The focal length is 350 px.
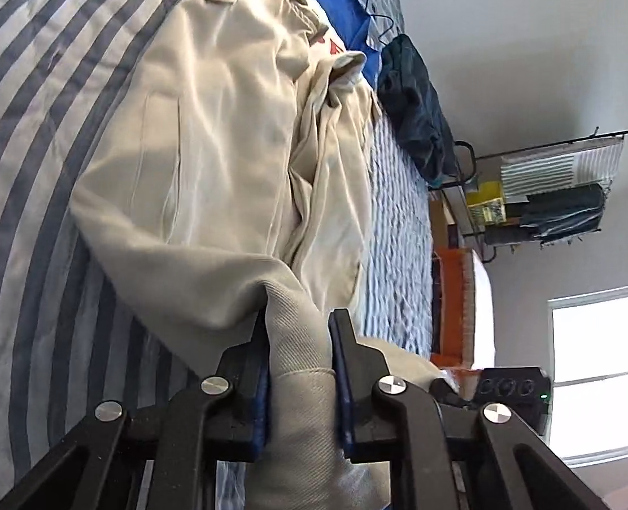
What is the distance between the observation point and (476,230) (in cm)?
308.5

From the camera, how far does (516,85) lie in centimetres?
185.3

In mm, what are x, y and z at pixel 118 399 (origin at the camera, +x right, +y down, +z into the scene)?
(-106, 81, 157)

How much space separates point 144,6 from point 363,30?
1.550 ft

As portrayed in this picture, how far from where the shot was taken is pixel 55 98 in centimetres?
13.3

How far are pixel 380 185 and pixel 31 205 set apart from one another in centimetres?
47.2

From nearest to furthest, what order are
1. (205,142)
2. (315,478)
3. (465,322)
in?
(315,478), (205,142), (465,322)

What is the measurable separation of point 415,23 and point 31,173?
2.083 m

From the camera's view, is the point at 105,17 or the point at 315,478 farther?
the point at 105,17

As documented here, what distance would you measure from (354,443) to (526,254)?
414.8cm

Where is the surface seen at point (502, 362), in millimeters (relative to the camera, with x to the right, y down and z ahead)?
(2162, 1259, 3421)

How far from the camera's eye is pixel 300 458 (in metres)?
0.078

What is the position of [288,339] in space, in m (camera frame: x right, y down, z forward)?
(-0.007, 0.025, 0.099)

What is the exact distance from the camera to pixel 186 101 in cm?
18.4

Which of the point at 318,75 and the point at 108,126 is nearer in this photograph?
the point at 108,126

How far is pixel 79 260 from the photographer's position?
0.485 ft

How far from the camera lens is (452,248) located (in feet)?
6.931

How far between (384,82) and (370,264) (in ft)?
1.256

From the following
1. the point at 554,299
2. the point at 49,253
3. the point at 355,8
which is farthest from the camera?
the point at 554,299

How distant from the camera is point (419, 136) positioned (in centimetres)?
64.5

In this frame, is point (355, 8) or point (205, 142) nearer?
point (205, 142)

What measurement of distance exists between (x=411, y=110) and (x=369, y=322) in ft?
1.355

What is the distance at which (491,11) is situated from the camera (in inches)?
54.95
